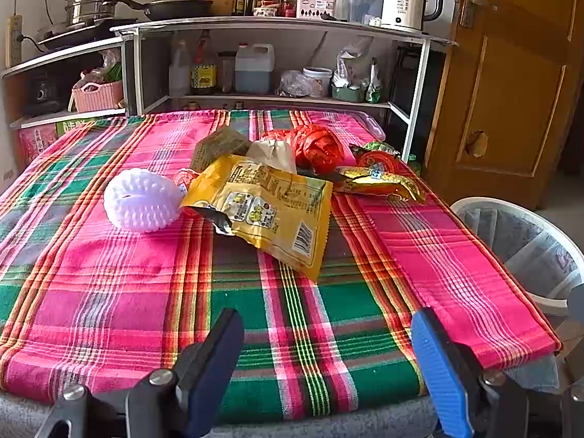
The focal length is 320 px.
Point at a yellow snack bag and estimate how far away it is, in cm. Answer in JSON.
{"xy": [280, 211], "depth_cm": 24.1}
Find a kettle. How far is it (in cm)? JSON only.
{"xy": [404, 0], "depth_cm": 83.6}
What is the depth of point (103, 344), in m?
0.157
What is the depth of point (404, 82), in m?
1.266
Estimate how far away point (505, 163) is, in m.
1.323
